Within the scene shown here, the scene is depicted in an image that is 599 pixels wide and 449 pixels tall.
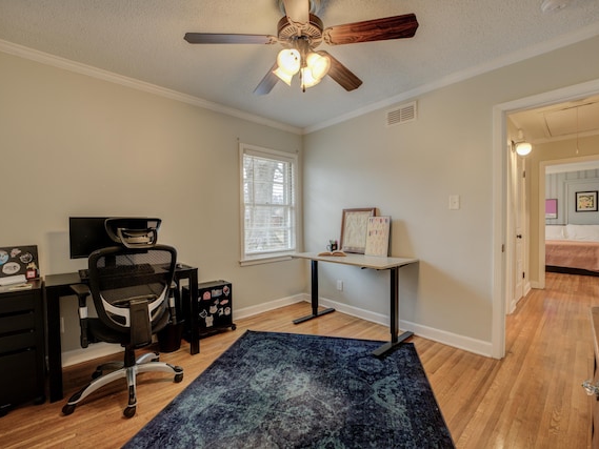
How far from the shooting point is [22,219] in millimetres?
2275

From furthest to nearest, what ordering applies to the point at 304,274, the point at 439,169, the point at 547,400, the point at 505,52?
the point at 304,274 → the point at 439,169 → the point at 505,52 → the point at 547,400

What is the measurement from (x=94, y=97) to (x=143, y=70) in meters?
0.49

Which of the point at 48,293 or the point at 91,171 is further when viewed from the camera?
the point at 91,171

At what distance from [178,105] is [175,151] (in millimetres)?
488

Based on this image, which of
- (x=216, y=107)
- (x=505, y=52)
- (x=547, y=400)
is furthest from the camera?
(x=216, y=107)

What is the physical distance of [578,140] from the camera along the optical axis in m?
4.22

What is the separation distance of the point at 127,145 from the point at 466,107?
3.15 metres

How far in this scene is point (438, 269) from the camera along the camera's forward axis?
279 centimetres

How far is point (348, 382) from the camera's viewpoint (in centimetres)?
211

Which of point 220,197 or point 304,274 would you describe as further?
point 304,274

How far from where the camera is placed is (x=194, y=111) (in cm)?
315

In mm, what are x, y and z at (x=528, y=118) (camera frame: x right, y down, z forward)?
(2950, -1366, 3604)

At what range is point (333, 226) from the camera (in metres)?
3.80

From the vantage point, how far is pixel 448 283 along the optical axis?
2718 mm

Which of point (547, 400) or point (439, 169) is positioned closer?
point (547, 400)

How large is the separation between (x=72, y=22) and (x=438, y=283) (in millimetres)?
3561

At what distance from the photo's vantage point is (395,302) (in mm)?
2655

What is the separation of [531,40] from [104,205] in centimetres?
369

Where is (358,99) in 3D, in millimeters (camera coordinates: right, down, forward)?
(651, -1376, 3135)

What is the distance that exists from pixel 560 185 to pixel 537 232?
4.18 meters

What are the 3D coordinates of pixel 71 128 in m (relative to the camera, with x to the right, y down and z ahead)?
(-1.92, -0.81, 2.47)

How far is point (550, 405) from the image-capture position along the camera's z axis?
5.92 ft
